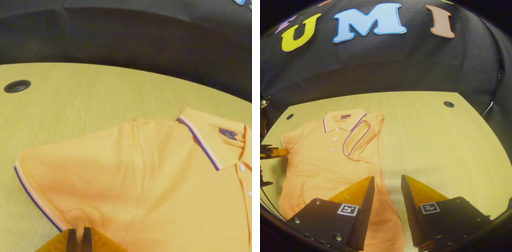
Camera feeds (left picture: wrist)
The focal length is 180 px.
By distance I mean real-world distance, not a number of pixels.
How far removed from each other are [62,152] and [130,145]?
0.077 metres

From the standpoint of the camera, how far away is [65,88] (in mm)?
303

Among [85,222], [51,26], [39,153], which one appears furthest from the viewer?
[51,26]

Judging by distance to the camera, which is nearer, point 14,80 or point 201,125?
point 201,125

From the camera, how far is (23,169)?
148 mm

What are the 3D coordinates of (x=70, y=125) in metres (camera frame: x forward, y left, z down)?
(0.228, 0.073, -0.002)

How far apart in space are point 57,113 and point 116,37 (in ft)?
0.915

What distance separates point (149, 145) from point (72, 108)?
5.19 inches

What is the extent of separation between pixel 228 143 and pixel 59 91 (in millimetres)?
307

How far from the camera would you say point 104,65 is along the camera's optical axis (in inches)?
16.40

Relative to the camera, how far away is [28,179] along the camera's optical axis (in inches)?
5.45

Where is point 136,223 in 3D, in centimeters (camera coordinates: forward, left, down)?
(13.9, -1.4, 9.7)

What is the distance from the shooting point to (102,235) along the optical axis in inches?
4.27

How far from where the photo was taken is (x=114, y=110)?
0.271 metres

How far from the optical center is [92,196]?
0.147 metres

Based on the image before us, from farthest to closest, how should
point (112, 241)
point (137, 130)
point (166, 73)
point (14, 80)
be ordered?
point (166, 73)
point (14, 80)
point (137, 130)
point (112, 241)

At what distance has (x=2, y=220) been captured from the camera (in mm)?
113

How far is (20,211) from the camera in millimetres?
127

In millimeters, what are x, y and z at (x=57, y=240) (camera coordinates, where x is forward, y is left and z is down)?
(91, 43, 89)

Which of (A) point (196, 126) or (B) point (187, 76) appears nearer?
(A) point (196, 126)

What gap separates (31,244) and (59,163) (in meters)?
0.095

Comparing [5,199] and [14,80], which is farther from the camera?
[14,80]

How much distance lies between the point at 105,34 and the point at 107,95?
20.8 centimetres
